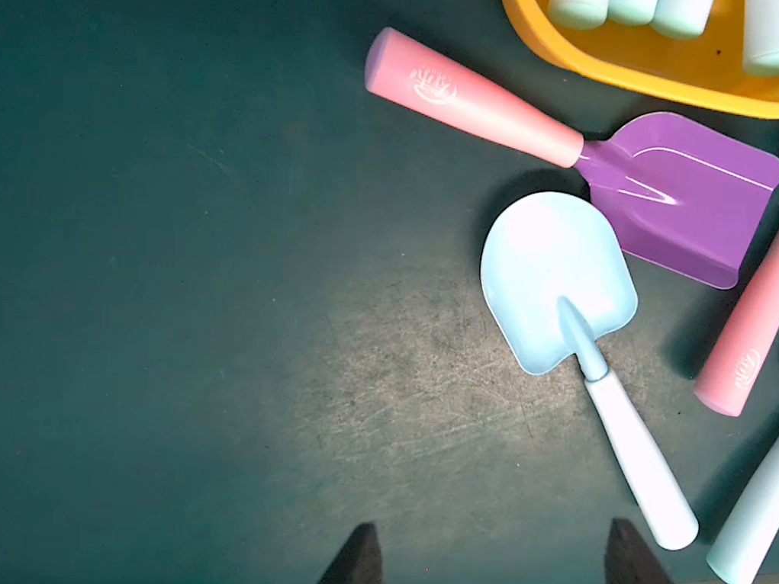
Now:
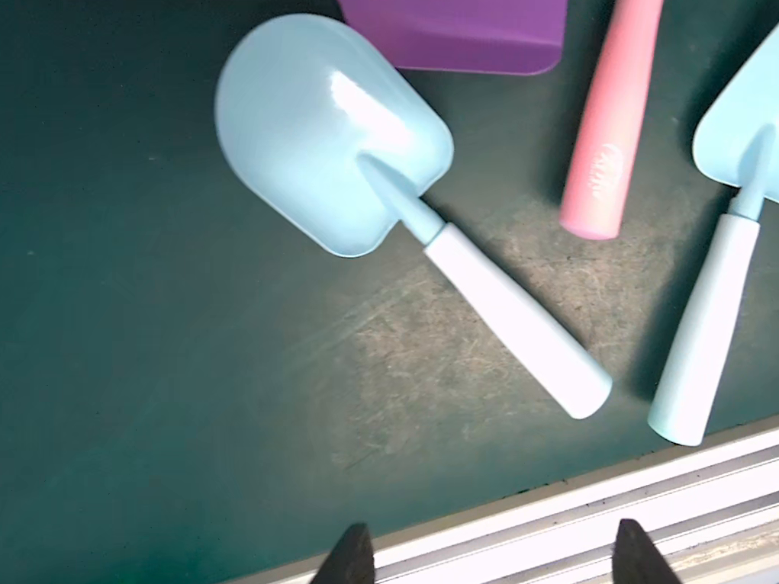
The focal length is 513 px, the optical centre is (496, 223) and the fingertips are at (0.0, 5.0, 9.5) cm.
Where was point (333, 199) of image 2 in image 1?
[530, 324]
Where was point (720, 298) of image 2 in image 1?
out of view
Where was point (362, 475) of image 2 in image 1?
[463, 552]
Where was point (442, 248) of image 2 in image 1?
[605, 387]
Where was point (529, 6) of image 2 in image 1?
[722, 235]
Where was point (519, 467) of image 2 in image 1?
[585, 574]
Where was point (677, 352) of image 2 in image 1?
[744, 509]
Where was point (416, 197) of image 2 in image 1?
[592, 341]
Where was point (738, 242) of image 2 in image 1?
out of view
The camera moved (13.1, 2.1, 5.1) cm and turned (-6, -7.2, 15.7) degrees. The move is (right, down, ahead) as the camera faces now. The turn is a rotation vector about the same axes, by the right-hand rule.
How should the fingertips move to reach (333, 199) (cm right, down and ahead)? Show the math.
In image 1: (530, 324)
Lens distortion: small
Corrected for the turn = (530, 324) rotated by (6, 7.2, -15.7) degrees = (613, 249)
Parallax in x = 613 − 333 = 280 px
Pixels from centre = 613 − 496 = 117 px
Depth = (focal length × move right − pixels from centre × move ahead) / parallax = (513 × 13.1 − 117 × 5.1) / 280 = (6720.3 − 596.7) / 280 = 6123.6 / 280 = 21.9 cm
Right of the camera = (x − centre x) × depth / focal length = (333 − 496) × 21.9 / 513 = -7.0 cm
Down from the camera = (y − centre y) × depth / focal length = (199 − 223) × 21.9 / 513 = -1.0 cm
From the fingertips = (right, down, depth) − fingertips = (-7.0, -1.0, 21.9) − (0.0, 5.0, 9.5) = (-7.0, -6.0, 12.4) cm
Between the fingers? no
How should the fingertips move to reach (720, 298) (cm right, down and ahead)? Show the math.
In image 1: out of view, so can't triangulate
Depth by eye ≈ 24.0 cm
Right of the camera ≈ 10.5 cm
Down from the camera ≈ 3.3 cm
From the fingertips = (right, down, depth) − fingertips = (10.5, 3.3, 24.0) − (0.0, 5.0, 9.5) = (10.5, -1.7, 14.5) cm
Between the fingers? no
